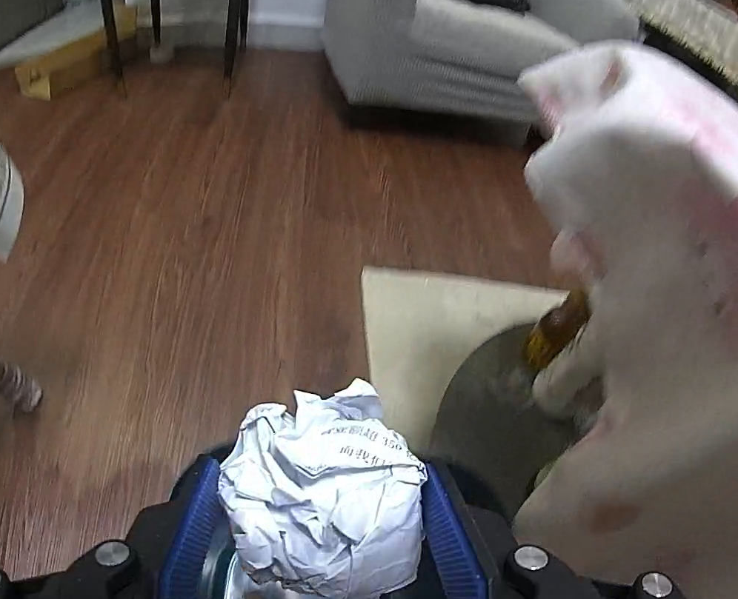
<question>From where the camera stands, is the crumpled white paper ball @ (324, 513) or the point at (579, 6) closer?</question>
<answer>crumpled white paper ball @ (324, 513)</answer>
